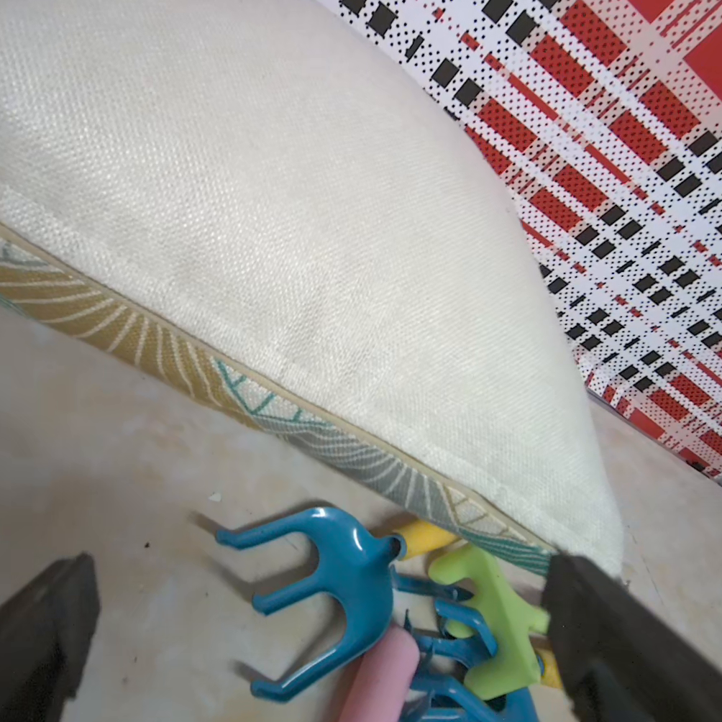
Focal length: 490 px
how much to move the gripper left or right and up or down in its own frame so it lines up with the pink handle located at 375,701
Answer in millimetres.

right by 27mm, down by 164mm

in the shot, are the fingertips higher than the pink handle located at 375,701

yes

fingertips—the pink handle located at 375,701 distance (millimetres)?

177mm

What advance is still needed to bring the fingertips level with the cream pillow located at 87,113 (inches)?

4.2in

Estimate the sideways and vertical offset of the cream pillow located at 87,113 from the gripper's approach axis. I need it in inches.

left by 3.0in, up by 2.7in

